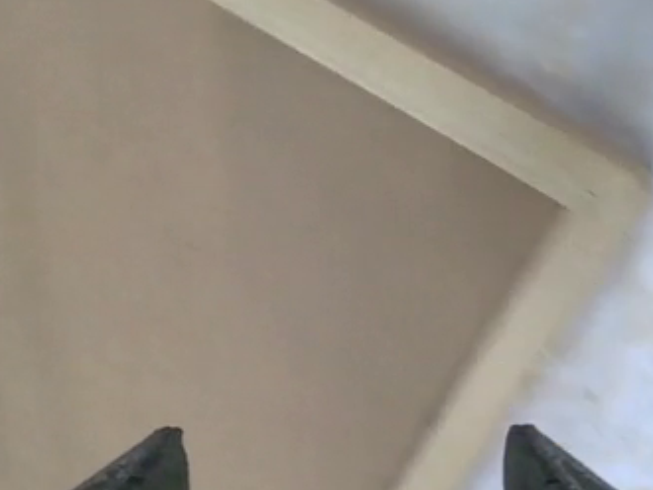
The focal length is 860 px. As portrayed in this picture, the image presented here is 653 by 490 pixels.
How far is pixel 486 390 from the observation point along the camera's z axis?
24.8cm

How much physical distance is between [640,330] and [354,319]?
8.3cm

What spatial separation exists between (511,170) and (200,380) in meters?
0.129

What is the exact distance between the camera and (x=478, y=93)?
22.6 centimetres

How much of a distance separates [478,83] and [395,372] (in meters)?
0.089

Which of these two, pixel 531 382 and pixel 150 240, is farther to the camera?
pixel 150 240

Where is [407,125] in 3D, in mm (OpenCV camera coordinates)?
(22, -32, 235)

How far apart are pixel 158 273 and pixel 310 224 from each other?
2.37 inches

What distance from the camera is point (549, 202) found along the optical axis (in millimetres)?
226

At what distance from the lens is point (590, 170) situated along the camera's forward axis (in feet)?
0.720

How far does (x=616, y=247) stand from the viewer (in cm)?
22.2

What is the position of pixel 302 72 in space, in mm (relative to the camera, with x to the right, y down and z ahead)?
(-6, -47, 243)

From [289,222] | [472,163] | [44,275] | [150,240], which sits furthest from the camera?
[44,275]

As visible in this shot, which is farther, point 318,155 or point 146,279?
point 146,279

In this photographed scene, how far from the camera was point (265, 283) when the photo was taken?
10.53 inches

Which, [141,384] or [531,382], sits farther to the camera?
[141,384]

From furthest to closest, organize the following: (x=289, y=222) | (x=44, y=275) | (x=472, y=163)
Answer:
1. (x=44, y=275)
2. (x=289, y=222)
3. (x=472, y=163)

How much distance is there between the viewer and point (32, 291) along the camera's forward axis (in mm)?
309

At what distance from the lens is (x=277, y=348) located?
273 millimetres

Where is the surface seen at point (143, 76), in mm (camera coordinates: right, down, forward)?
(-55, -50, 264)

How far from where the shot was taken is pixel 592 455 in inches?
9.50

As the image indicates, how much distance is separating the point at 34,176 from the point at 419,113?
13.7 cm

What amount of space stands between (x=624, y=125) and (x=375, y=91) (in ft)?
0.217
